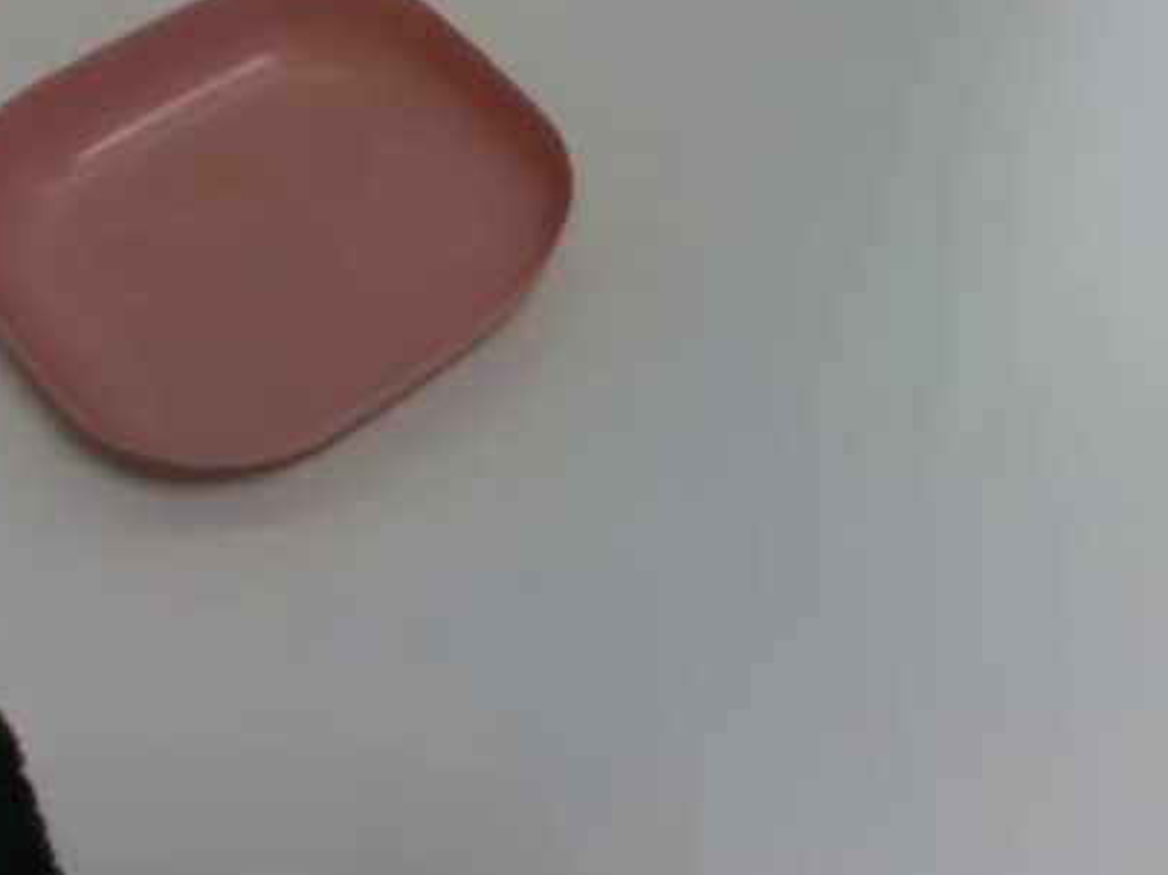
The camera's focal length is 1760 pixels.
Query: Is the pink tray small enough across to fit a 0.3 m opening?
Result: Yes.
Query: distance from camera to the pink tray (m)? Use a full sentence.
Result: From the lens, the pink tray is about 0.470 m away.
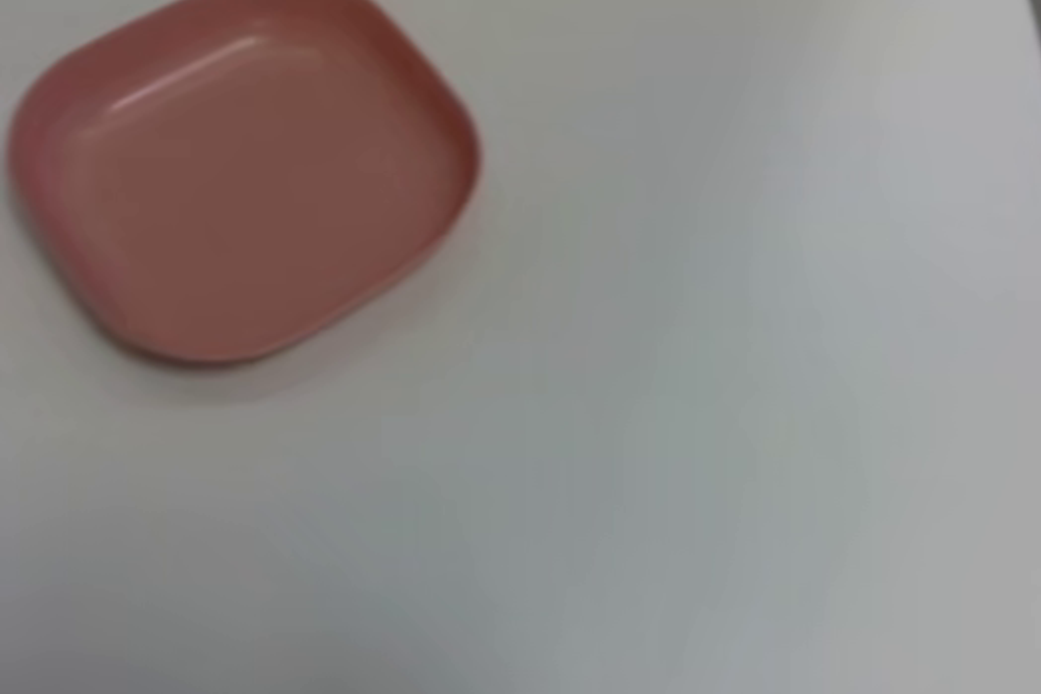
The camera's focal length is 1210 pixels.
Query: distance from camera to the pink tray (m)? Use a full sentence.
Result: From the lens, the pink tray is about 0.433 m away.
